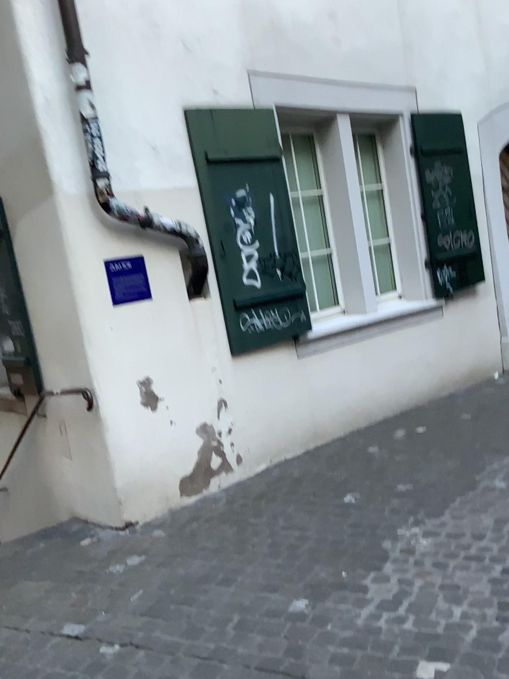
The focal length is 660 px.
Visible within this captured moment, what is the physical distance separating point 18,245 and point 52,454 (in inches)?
54.9

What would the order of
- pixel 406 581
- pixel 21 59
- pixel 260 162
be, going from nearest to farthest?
1. pixel 406 581
2. pixel 21 59
3. pixel 260 162

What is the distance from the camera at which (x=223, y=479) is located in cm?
447

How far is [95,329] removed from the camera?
153 inches

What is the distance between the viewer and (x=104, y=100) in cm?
398

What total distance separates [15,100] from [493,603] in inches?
143

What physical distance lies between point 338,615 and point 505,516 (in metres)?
1.18

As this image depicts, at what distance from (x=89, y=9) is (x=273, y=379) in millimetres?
2649

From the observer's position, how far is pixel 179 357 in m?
4.27

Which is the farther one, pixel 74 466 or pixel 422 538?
pixel 74 466

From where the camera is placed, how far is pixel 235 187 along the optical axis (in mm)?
4610

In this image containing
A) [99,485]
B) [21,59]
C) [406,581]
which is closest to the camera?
[406,581]

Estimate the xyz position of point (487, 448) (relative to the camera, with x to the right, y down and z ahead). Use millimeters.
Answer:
(1516, 706, 4301)

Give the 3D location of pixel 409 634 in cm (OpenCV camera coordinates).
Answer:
(56, 107, 239)

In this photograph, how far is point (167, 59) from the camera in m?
4.29

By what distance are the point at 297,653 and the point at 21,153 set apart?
3.19m

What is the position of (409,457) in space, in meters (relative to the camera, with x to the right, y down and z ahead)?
(1.02, 0.78, 4.36)

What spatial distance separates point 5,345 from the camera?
15.2 ft

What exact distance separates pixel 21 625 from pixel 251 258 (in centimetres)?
273

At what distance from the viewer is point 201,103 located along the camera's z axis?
4471 mm

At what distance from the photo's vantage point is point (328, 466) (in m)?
4.44

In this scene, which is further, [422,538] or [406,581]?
[422,538]

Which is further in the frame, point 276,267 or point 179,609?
point 276,267
